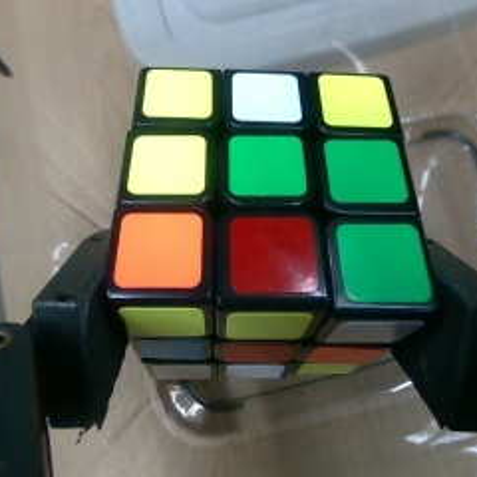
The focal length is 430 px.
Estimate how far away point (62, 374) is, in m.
0.07
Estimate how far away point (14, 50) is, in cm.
23.4
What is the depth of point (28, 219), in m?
0.22
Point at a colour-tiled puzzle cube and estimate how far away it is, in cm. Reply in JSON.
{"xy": [269, 273], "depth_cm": 7.7}
